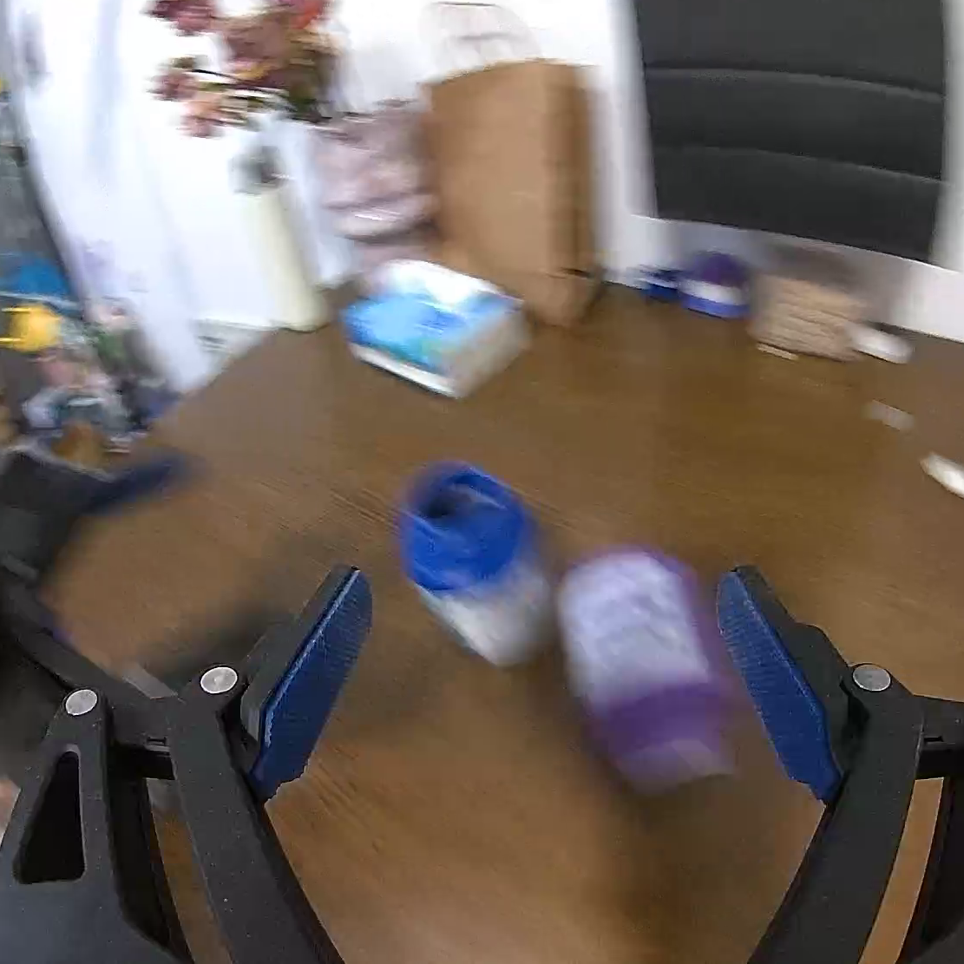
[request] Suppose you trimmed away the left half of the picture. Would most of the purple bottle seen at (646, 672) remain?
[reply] yes
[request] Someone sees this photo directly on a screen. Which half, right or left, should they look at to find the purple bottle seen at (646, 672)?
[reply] right
